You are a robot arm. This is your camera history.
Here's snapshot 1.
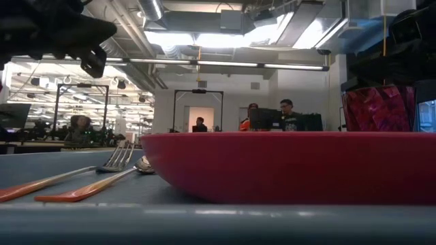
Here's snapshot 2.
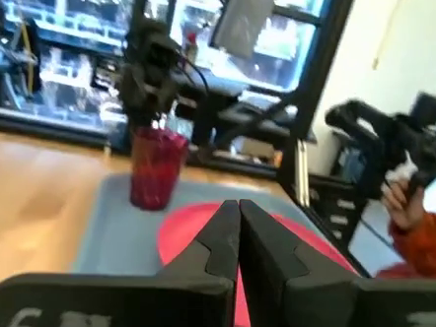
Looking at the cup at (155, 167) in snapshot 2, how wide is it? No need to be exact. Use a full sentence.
From the image, the width of the cup at (155, 167) in snapshot 2 is estimated at 72 millimeters.
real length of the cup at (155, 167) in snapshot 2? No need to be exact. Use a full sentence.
The longest visible dimension of the cup at (155, 167) in snapshot 2 is 132 millimeters.
